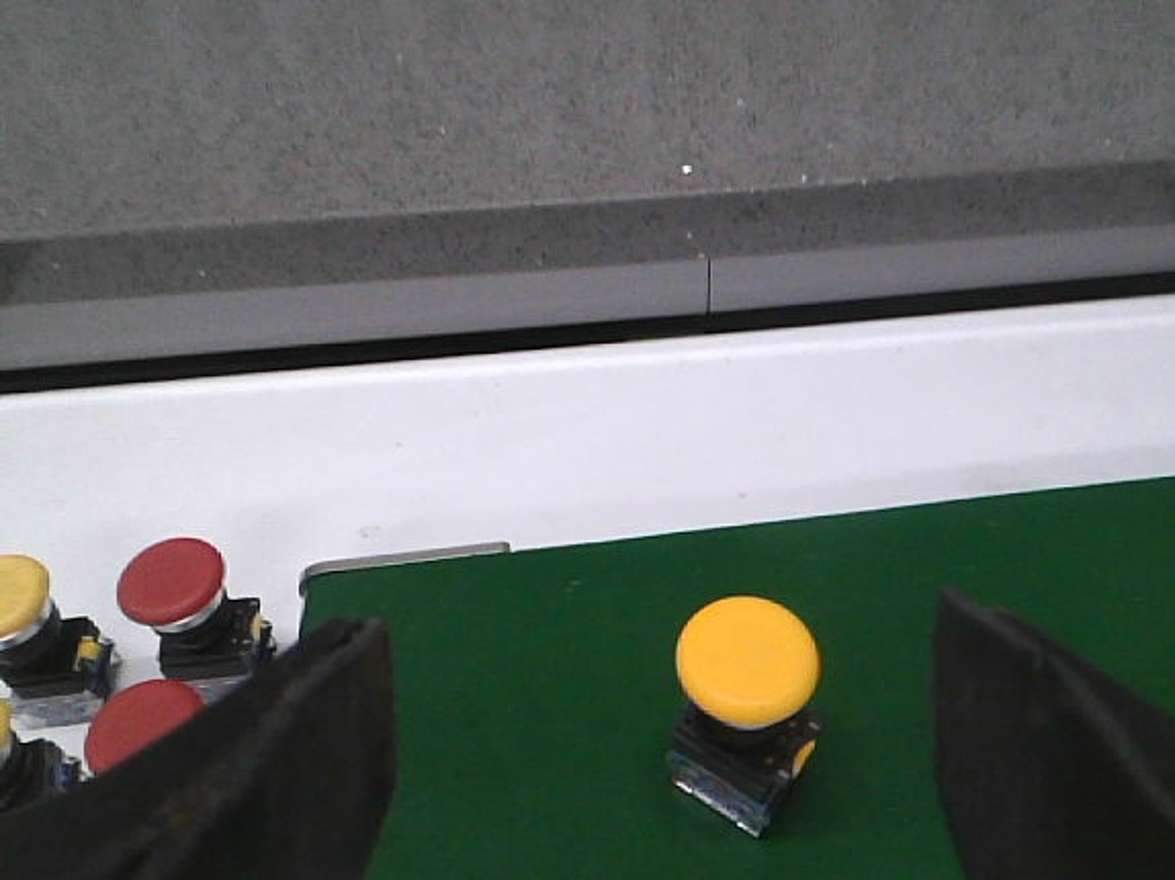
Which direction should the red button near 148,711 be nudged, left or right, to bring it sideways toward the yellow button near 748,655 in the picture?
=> right
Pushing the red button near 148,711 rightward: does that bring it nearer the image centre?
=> yes
